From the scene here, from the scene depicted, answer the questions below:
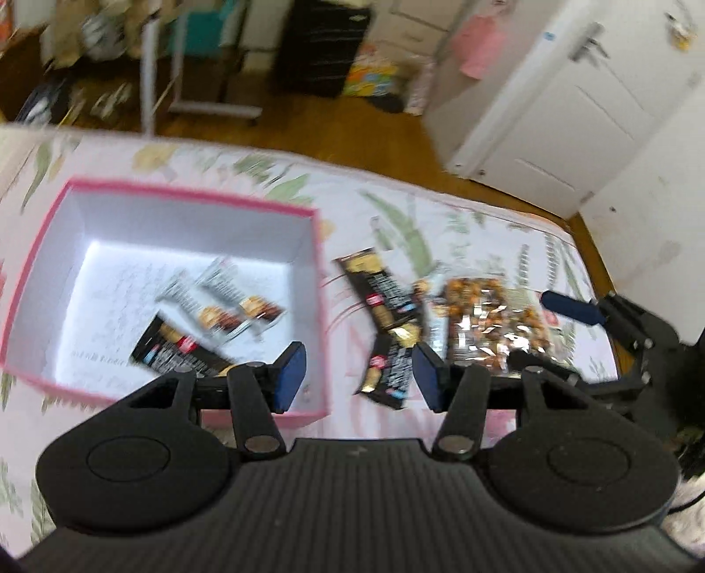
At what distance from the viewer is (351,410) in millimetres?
334

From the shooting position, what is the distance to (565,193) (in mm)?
1551

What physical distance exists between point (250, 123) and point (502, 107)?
103.3 cm

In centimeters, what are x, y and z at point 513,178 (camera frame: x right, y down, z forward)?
(78.8, -47.4, 147.9)

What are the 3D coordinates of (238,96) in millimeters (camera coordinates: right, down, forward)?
(-517, -764, 1219)

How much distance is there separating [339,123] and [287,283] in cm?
118.9

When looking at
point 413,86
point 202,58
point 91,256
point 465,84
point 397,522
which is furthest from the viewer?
point 413,86

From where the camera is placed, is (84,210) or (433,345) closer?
(84,210)

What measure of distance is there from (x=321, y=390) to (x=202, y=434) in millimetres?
197

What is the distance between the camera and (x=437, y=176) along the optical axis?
142.4 cm

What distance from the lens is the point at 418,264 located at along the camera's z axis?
478mm

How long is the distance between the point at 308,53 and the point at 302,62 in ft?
0.182

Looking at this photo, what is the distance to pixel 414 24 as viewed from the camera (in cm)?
130.6

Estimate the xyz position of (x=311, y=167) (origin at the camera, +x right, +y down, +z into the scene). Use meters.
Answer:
(-0.075, -0.172, 0.518)

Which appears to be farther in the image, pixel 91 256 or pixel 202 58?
pixel 202 58

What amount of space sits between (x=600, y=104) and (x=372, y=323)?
1.502 m

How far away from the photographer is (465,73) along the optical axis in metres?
1.191

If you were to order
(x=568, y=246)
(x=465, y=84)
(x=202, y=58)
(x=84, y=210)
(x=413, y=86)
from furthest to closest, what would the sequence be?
1. (x=413, y=86)
2. (x=465, y=84)
3. (x=202, y=58)
4. (x=568, y=246)
5. (x=84, y=210)

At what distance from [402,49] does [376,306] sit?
1609mm

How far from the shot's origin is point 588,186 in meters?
1.484

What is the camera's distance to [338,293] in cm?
40.6

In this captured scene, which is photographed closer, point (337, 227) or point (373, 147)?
point (337, 227)

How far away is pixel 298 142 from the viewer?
1204 mm
